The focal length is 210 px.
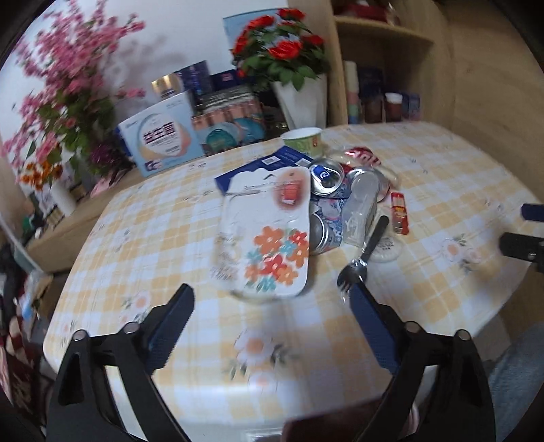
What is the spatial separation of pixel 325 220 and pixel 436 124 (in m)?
0.744

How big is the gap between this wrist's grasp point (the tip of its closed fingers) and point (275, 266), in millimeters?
80

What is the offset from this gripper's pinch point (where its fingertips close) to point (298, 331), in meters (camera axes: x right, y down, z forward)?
(0.026, 0.066, 0.051)

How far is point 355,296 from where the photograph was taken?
0.097 meters

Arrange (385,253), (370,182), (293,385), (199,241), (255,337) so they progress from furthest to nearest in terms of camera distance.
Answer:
(199,241), (370,182), (385,253), (255,337), (293,385)

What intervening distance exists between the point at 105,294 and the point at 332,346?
13.49 inches

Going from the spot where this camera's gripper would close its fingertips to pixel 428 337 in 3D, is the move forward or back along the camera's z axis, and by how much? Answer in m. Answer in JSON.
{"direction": "back", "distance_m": 0.077}

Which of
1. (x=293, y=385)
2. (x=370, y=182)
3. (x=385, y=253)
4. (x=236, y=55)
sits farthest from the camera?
(x=236, y=55)

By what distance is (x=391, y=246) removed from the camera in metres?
0.213

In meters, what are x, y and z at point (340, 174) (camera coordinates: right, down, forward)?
(0.090, -0.066, 0.253)

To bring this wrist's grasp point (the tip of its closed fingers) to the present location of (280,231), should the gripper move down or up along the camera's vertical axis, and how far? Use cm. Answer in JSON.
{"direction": "up", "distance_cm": 2.9}

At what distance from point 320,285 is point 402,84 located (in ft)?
3.140

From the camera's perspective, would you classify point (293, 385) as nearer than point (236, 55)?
Yes

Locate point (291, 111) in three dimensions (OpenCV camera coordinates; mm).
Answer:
(62, -342, 557)

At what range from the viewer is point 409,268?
20.1 centimetres

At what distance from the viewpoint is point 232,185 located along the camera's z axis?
281mm

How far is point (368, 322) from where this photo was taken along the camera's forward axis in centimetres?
8.0

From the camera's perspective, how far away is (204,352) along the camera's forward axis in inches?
7.02

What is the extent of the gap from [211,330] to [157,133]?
0.646m

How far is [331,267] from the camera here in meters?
0.228

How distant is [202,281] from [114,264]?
0.684ft

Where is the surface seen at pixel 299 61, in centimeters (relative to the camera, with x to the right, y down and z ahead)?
(7.6, -43.3, 42.0)

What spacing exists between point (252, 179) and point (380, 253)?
0.190m

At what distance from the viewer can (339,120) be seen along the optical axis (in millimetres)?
563

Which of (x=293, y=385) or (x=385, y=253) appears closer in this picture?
(x=293, y=385)

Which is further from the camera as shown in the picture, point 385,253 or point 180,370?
point 385,253

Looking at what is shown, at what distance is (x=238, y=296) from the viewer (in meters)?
0.223
